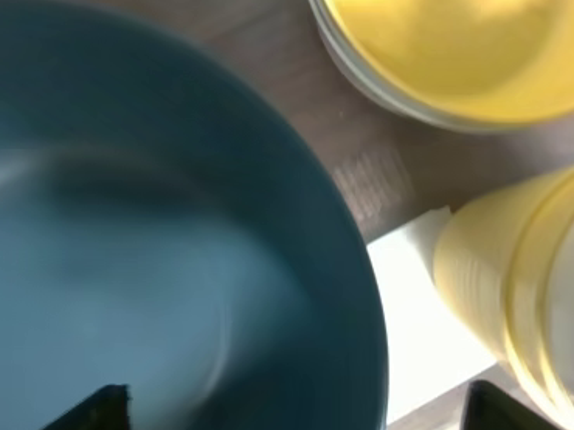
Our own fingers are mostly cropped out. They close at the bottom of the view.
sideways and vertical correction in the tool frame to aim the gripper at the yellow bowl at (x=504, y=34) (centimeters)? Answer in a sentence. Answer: To line the gripper up with the yellow bowl at (x=504, y=34) in its own frame, it should move 8.8 centimeters to the right and 5.4 centimeters up.
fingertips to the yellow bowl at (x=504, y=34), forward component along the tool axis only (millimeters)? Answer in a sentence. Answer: Along the gripper's pointing direction, the yellow bowl at (x=504, y=34) lies ahead of the fingertips by 143 millimeters.
